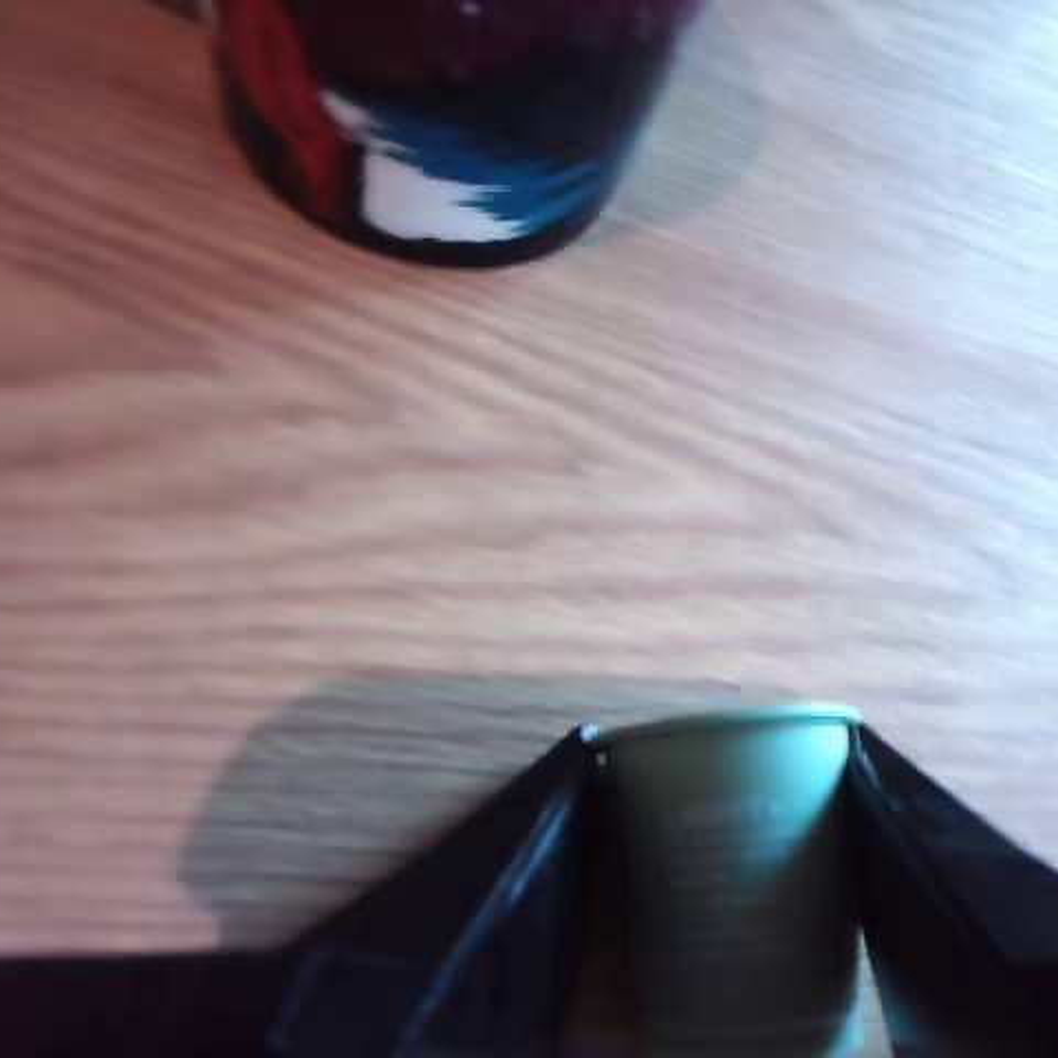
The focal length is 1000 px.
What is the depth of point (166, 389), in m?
0.14
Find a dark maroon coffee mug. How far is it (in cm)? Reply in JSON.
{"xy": [450, 122], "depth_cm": 13.6}
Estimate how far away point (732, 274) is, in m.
0.18
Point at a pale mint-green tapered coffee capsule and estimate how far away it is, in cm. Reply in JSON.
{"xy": [726, 849], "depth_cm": 10.5}
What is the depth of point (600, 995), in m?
0.12
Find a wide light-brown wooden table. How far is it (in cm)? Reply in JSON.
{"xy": [891, 441], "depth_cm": 17.7}
